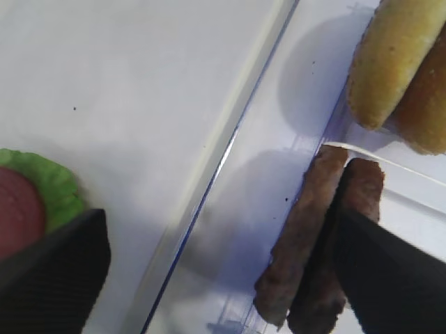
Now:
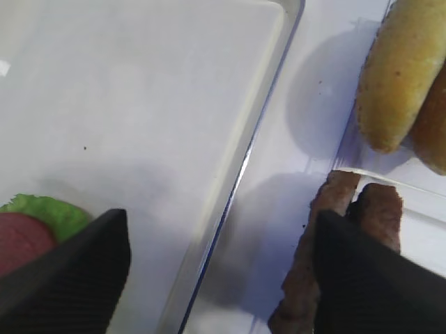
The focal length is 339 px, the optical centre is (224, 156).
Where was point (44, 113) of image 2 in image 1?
[33, 70]
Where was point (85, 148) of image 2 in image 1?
[74, 109]
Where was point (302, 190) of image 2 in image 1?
[287, 165]
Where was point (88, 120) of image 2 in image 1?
[79, 81]
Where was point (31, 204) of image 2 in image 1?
[16, 159]
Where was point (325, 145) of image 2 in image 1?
[313, 124]
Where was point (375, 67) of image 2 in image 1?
[371, 43]
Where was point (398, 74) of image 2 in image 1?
[392, 49]
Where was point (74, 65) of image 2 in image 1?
[67, 24]
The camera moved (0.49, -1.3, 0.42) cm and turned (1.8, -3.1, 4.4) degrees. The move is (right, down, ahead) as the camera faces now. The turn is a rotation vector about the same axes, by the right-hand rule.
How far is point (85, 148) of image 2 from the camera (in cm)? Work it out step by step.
Same point in image 1: (74, 109)
Lens distortion: small
With the camera's turn undone = (74, 109) rotated by (-1.8, 3.1, -4.4) degrees = (93, 131)
Parallax in y = 131 - 148 = -17 px
Pixels from centre = 131 - 156 = -25 px
Depth = (focal length * move down - pixels from centre * move ahead) / parallax = (339 * (-1.3) - (-25) * 0.42) / (-17) = (-440.7 - (-10.5)) / (-17) = -430.2 / (-17) = 25.3 cm
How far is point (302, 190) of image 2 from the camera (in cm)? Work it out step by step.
Same point in image 1: (287, 165)
Lens distortion: small
With the camera's turn undone = (287, 165) rotated by (-1.8, 3.1, -4.4) degrees = (307, 170)
Parallax in y = 170 - 190 = -20 px
Pixels from centre = 170 - 156 = 14 px
Depth = (focal length * move down - pixels from centre * move ahead) / parallax = (339 * (-1.3) - 14 * 0.42) / (-20) = (-440.7 - 5.88) / (-20) = -446.58 / (-20) = 22.3 cm
